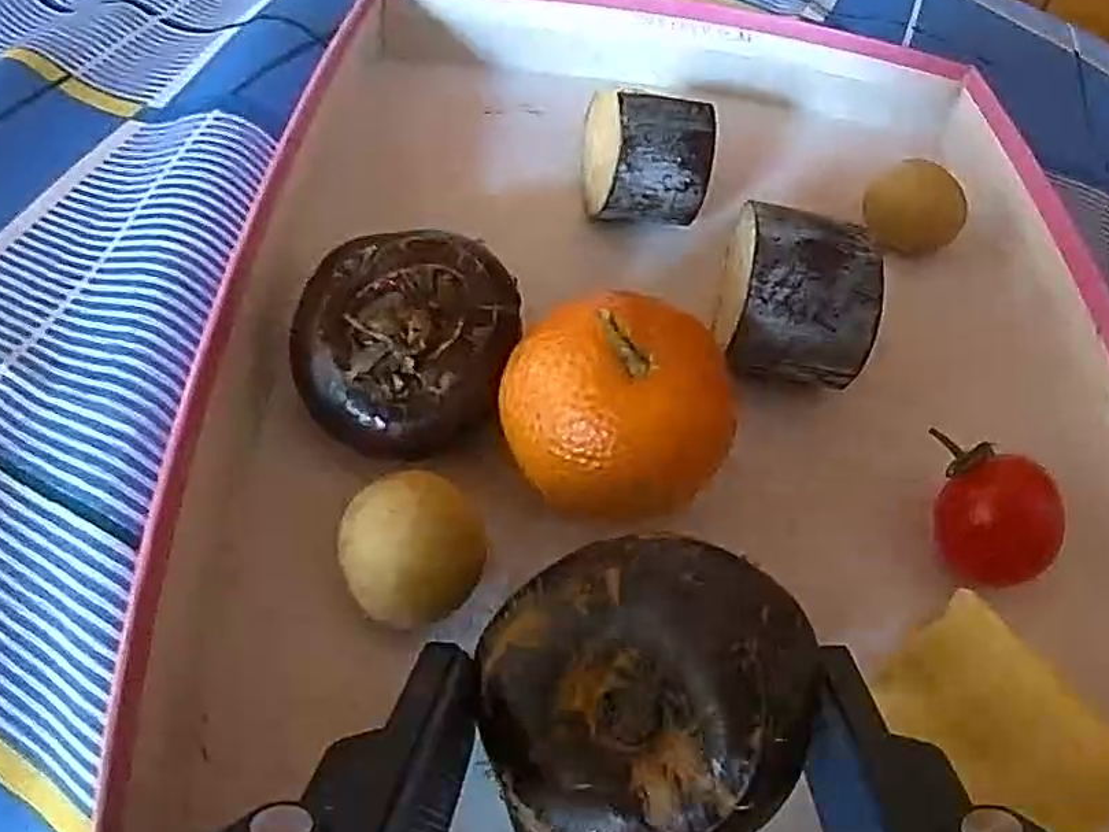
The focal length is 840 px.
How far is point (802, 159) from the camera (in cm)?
23.2
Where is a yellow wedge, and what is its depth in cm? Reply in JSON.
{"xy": [1017, 723], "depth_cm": 11.1}
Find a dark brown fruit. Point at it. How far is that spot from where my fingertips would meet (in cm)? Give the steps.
Where the fingertips would meet: at (628, 661), depth: about 13.1 cm
Dark brown fruit: at (647, 709), depth: about 10.2 cm
Forward = object depth - fingertip depth = 10.2 - 13.1 = -2.9 cm
Right of the fingertips: about 0.2 cm
Down from the fingertips: about -0.1 cm
Straight-line distance = sqrt(forward^2 + right^2 + down^2) = sqrt((-2.9)^2 + 0.2^2 + (-0.1)^2) = 2.9 cm
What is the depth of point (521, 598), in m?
0.115
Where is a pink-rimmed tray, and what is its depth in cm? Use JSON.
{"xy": [1093, 298], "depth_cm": 18.2}
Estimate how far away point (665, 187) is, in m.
0.181
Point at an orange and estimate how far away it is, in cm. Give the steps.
Location: (616, 403)
Opposite edges: (498, 406), (736, 406)
Size in pixels = 736 - 498 = 238 px
Actual size: about 3.9 cm
Depth = focal length * actual size / size in pixels = 840 * 3.9 / 238 = 13.8 cm
